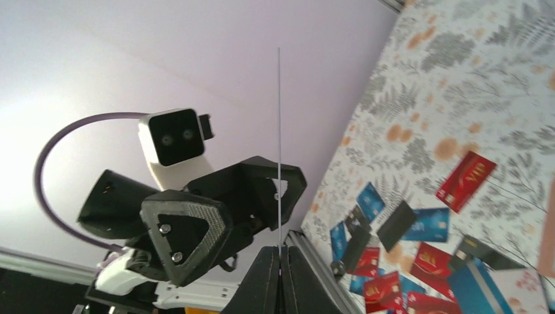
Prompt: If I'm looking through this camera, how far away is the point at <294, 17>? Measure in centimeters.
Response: 73.3 cm from the camera.

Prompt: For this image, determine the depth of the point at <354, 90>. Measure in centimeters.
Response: I'd estimate 81.4 cm.

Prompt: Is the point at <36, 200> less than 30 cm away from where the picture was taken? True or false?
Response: false

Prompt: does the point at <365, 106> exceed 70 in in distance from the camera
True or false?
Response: false

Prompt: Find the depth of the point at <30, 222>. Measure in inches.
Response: The camera is 27.1 in from the point at <30, 222>.

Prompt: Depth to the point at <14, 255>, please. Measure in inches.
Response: I'd estimate 27.5 in.

